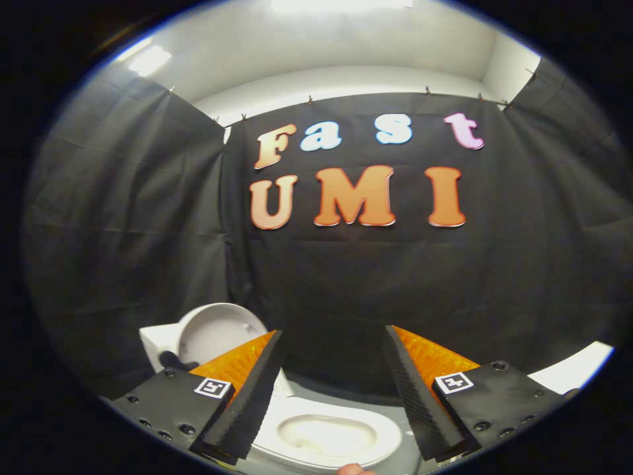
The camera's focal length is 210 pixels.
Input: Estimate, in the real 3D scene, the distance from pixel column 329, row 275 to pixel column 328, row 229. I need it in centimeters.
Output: I'd say 30.9 centimeters.
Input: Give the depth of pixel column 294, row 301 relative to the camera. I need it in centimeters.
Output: Roughly 136.1 centimeters.
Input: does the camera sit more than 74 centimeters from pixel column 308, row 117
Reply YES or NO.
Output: YES.
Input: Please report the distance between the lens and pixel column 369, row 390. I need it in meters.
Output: Looks like 1.070 meters.
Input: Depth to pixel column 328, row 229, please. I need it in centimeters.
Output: I'd say 125.0 centimeters.
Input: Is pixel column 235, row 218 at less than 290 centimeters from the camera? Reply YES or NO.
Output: YES.
